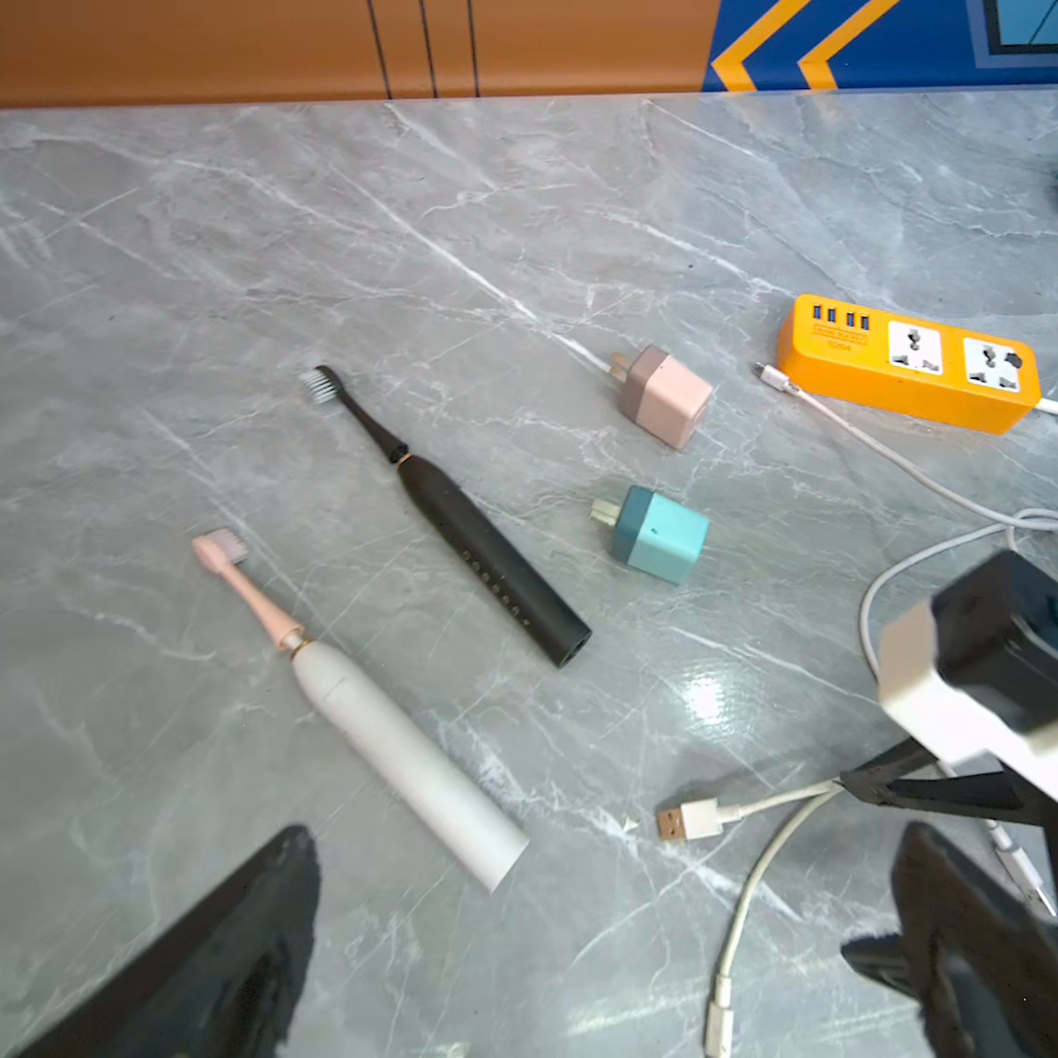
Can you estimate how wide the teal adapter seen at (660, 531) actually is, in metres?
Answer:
0.039 m.
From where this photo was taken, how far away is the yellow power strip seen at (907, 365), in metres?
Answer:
0.370 m.
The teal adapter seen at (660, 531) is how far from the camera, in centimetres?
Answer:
29.7 cm.
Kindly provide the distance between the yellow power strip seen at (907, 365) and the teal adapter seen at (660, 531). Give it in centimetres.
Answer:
20.0 cm.
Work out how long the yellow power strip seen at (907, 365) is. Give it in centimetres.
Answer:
16.6 cm.
